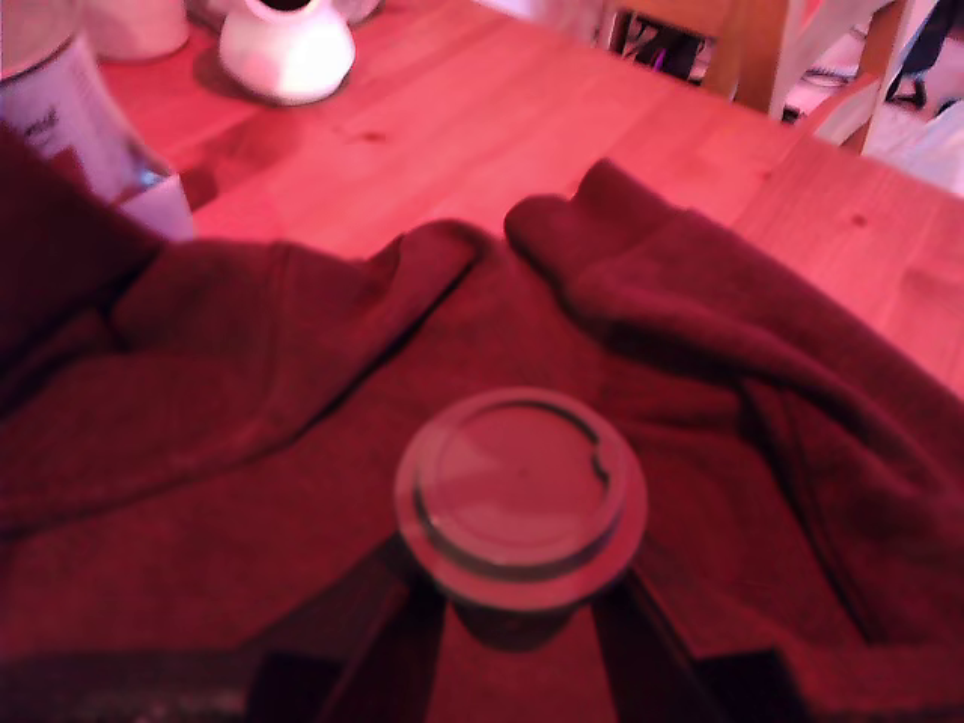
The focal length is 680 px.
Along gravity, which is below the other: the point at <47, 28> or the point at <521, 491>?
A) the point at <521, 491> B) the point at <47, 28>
B

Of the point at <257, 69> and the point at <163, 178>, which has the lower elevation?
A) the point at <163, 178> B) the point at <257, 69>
B

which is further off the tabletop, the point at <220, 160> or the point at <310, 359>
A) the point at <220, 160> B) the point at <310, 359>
B

